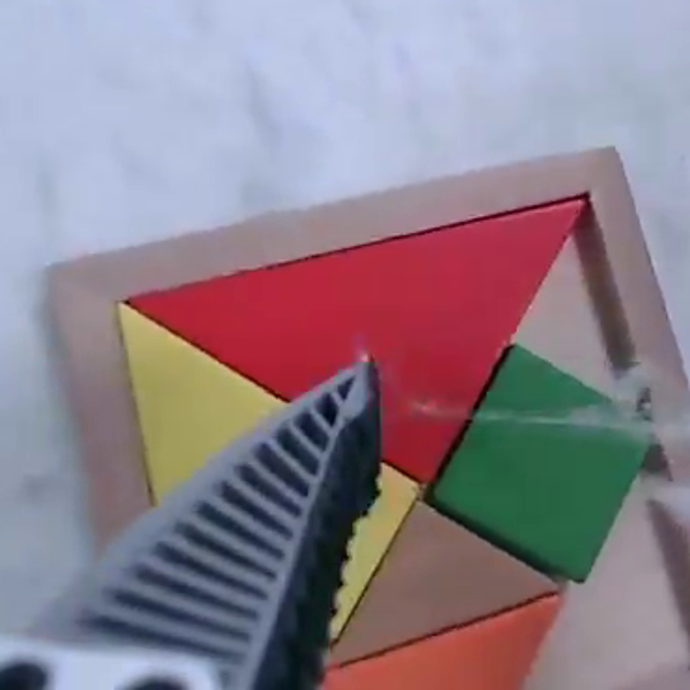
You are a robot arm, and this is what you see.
[request] If this photo is mirrored horizontally, which side of the green square will the red triangle at 392,301 be on, right or left?
A. left
B. right
[reply] B. right
[request] Is pulling the green square to the left in the photo a way to move it away from the yellow triangle at 187,400?
A. no
B. yes
[reply] A. no
[request] Ranked by vertical place in the image, with rank 1 nearest the top edge, which of the green square or the red triangle at 392,301 has the lower-numbered rank?
A. the green square
B. the red triangle
[reply] B. the red triangle
[request] If the yellow triangle at 187,400 were knocked straight sideways toward the closer of the photo's left and right edges, which edge would it head for, left or right?
A. left
B. right
[reply] A. left
[request] Which side of the photo, bottom or top, should a crop start from so that the red triangle at 392,301 disappears before the green square?
A. bottom
B. top
[reply] B. top
